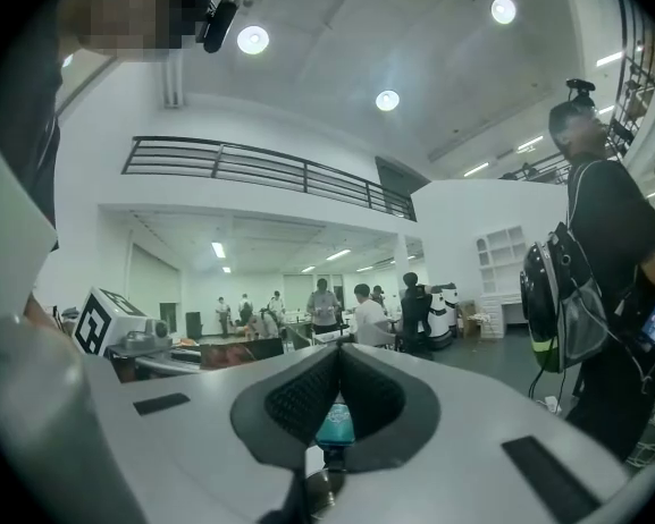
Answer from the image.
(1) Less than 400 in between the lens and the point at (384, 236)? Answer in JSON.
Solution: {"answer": true}
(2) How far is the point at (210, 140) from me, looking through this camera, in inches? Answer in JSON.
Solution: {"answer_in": 100}
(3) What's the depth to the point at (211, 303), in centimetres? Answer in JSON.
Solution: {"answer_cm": 614}
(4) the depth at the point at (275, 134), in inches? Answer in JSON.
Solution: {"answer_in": 133}
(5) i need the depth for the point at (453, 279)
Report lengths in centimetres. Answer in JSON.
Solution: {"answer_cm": 356}
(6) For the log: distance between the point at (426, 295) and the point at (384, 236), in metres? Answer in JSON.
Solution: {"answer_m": 2.00}
